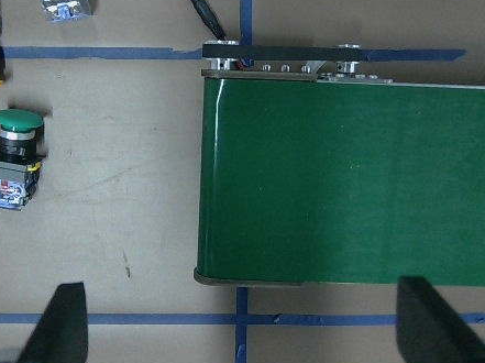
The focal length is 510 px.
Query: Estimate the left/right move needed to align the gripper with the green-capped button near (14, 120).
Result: left 6.3 inches
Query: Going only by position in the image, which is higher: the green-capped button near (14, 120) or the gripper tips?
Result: the green-capped button near (14, 120)
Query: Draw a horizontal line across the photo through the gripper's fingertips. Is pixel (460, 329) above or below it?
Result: below
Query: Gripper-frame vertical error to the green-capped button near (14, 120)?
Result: up 0.8 inches
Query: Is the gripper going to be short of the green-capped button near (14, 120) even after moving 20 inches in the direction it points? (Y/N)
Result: N
